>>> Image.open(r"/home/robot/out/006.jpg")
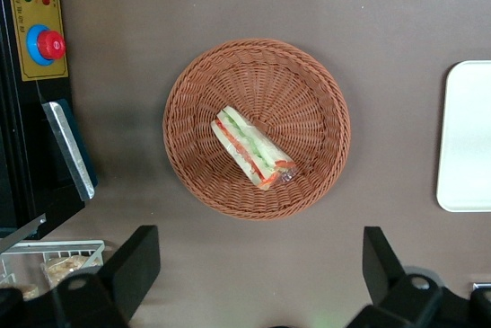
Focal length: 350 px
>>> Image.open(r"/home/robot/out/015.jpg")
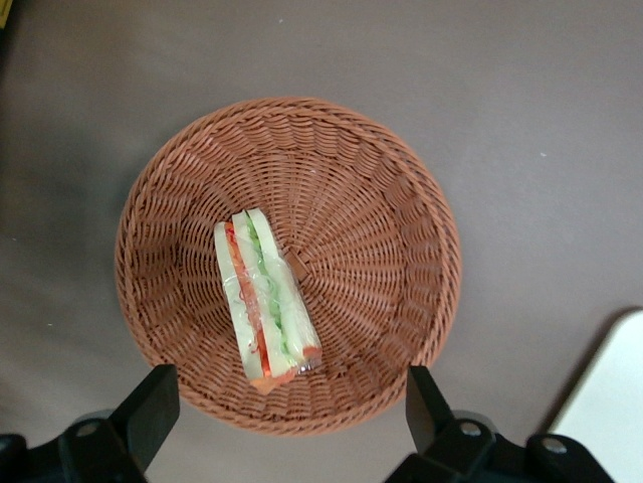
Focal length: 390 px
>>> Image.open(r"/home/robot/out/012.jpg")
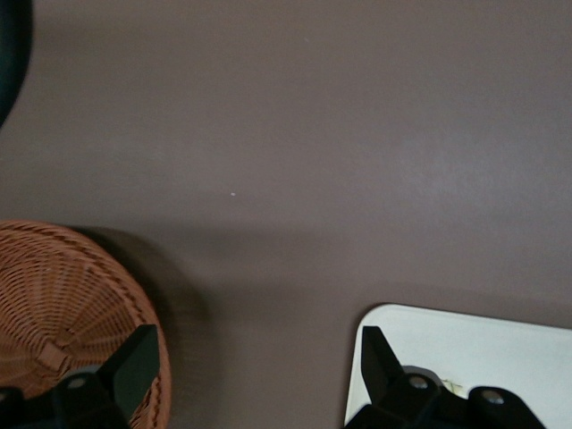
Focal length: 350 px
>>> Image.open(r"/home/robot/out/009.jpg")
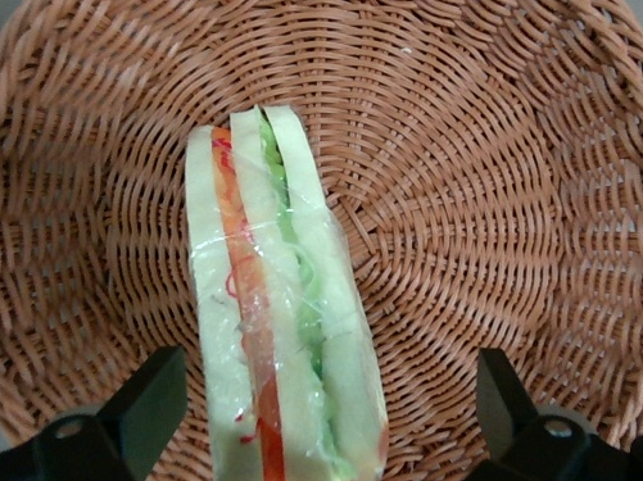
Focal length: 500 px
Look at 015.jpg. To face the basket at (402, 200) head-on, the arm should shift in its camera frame up.
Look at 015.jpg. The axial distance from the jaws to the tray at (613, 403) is 7.9 inches.
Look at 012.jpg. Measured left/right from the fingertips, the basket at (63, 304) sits 8.7 inches to the left.
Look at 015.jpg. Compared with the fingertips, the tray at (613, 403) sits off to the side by 11.9 inches to the right.
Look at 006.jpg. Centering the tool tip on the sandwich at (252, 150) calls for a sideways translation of 1.5 inches to the left.
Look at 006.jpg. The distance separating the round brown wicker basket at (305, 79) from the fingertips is 16.1 inches.
